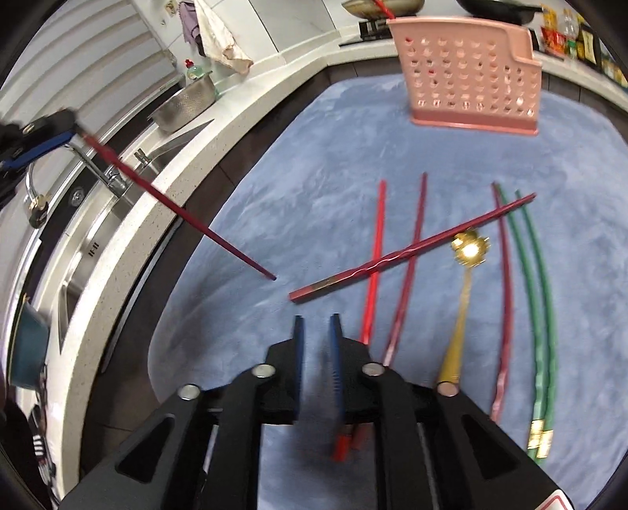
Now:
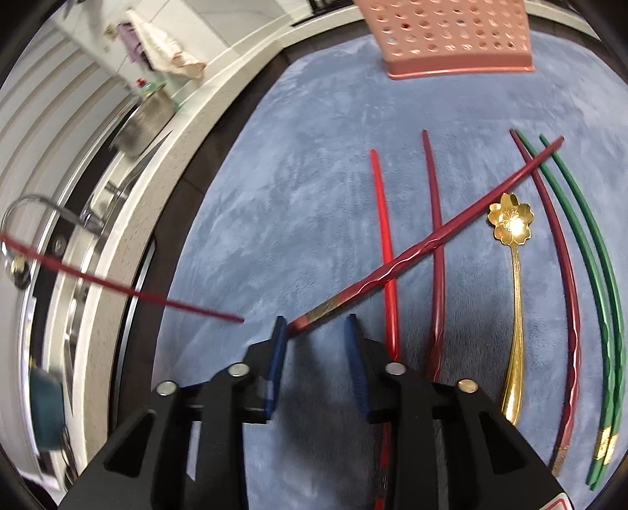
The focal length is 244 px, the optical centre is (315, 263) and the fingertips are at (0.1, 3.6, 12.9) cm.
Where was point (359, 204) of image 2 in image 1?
[364, 218]
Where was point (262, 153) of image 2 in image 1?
[295, 162]
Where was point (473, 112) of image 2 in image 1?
[468, 164]
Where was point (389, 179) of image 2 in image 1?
[390, 204]
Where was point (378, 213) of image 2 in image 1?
[376, 226]
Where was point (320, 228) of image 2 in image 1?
[332, 230]
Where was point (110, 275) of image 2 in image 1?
[140, 232]
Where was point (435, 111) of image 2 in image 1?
[438, 158]
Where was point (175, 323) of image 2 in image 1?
[192, 283]
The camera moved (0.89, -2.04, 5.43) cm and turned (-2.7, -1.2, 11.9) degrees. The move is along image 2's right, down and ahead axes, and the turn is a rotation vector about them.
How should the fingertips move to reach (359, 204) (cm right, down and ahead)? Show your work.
Match in image 1: (364, 218)
Lens distortion: small
Corrected for the turn = (364, 218) rotated by (2.7, 1.2, -11.9) degrees = (358, 196)
Disparity in y = 196 − 204 = -8 px, too small to triangulate
Depth ≈ 15.5 cm
Right of the camera ≈ 2.9 cm
Down from the camera ≈ -3.9 cm
Offset = (right, down, depth) − fingertips = (2.9, -3.9, 15.5) − (0.1, 3.6, 12.9) = (2.8, -7.5, 2.6) cm
Would closing now pinch that exact spot? no
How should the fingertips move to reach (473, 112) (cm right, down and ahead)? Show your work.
Match in image 1: (468, 164)
Lens distortion: too large to triangulate
Depth ≈ 13.5 cm
Right of the camera ≈ 12.6 cm
Down from the camera ≈ -12.1 cm
Offset = (right, down, depth) − fingertips = (12.6, -12.1, 13.5) − (0.1, 3.6, 12.9) = (12.5, -15.7, 0.6) cm
Would closing now pinch that exact spot? no
